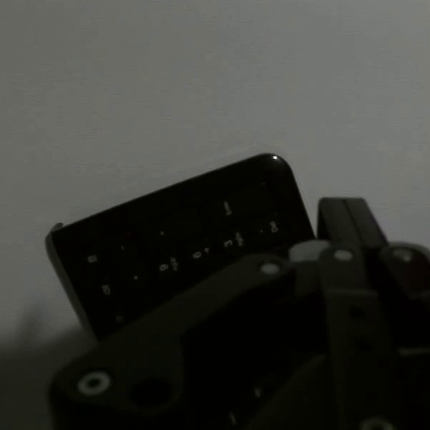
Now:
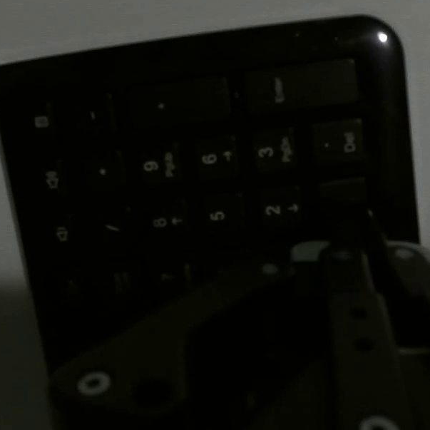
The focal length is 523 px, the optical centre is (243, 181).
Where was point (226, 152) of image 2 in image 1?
[205, 249]
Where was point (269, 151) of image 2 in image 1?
[230, 242]
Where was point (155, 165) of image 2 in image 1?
[166, 266]
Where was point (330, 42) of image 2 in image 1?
[249, 175]
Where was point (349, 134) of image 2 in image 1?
[272, 222]
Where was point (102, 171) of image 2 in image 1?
[135, 277]
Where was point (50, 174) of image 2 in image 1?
[104, 286]
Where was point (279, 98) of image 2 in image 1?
[228, 212]
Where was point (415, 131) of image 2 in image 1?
[309, 207]
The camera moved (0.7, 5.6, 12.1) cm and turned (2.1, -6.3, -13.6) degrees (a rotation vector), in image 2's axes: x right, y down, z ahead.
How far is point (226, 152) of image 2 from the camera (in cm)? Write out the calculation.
Match in image 1: (205, 249)
Lens distortion: small
With the camera's turn undone = (205, 249) rotated by (-2.1, 6.3, 13.6) degrees = (245, 264)
Disparity in y = 264 - 152 = 112 px
Pixels from centre = 264 - 181 = 83 px
Depth = (focal length × move down - pixels from centre × move ahead) / disparity = (523 × 5.6 - 83 × 12.1) / 112 = (2928.8 - 1004.3) / 112 = 1924.5 / 112 = 17.2 cm
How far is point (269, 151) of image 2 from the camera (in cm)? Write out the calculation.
Match in image 1: (230, 242)
Lens distortion: small
With the camera's turn undone = (230, 242) rotated by (-2.1, 6.3, 13.6) degrees = (271, 264)
Disparity in y = 264 - 151 = 113 px
Pixels from centre = 264 - 181 = 83 px
Depth = (focal length × move down - pixels from centre × move ahead) / disparity = (523 × 5.6 - 83 × 12.1) / 113 = (2928.8 - 1004.3) / 113 = 1924.5 / 113 = 17.0 cm
